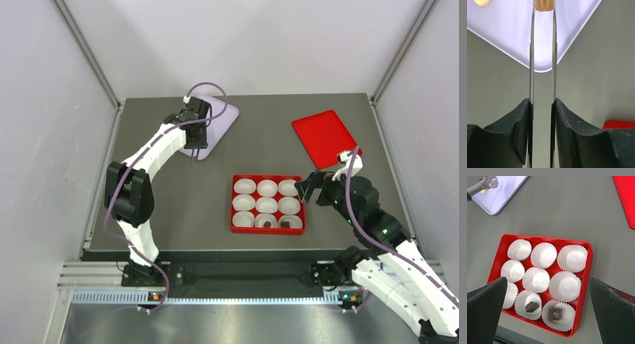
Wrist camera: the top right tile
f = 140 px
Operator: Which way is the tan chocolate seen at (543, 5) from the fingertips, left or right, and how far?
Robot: right: 0.1 cm
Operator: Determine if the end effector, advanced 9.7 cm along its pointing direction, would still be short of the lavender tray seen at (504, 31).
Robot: yes
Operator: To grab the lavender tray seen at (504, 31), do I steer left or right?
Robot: left
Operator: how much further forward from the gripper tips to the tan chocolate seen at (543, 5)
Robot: about 8.4 cm
